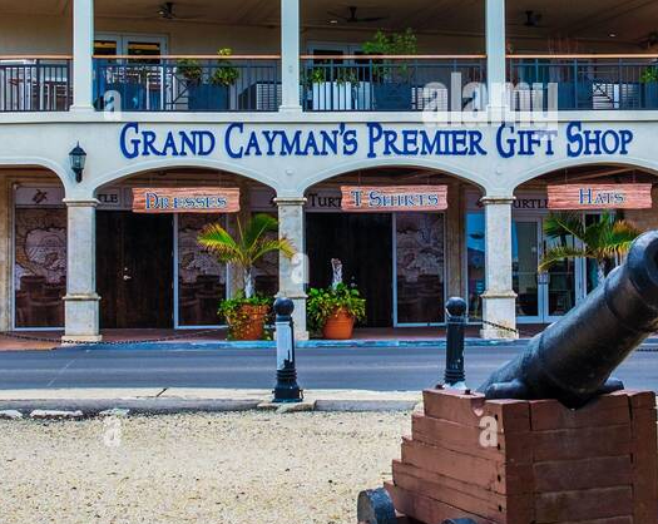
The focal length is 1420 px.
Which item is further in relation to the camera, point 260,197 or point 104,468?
point 260,197

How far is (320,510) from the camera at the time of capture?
8.98 m

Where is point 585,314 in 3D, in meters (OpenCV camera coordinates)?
(0.96, 0.20, 5.27)

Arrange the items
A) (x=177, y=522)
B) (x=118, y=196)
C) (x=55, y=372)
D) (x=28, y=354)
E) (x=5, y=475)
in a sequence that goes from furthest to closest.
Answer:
1. (x=118, y=196)
2. (x=28, y=354)
3. (x=55, y=372)
4. (x=5, y=475)
5. (x=177, y=522)

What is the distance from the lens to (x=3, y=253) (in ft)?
98.9

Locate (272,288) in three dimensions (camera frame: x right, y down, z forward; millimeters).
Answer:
(-1137, 542, 29627)

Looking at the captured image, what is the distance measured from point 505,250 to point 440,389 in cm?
2032

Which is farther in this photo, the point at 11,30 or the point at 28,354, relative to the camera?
the point at 11,30

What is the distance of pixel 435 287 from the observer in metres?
30.9

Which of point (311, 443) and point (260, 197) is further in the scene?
point (260, 197)

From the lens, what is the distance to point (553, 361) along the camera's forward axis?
5.51 metres

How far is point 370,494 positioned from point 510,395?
1.26m

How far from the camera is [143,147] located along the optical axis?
26898 mm

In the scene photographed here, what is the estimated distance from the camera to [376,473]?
33.8 feet

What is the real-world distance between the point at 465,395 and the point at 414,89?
21.4 metres

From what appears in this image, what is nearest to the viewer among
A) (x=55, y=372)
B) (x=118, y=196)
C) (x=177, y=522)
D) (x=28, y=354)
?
(x=177, y=522)

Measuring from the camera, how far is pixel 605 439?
225 inches

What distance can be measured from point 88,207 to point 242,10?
20.0ft

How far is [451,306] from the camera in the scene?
1493cm

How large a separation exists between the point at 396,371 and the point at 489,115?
9.03 meters

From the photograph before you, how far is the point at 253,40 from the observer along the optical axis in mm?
31678

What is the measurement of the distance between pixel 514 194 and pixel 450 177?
8.64ft

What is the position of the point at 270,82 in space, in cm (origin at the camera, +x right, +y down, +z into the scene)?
(-113, -349, 2760)
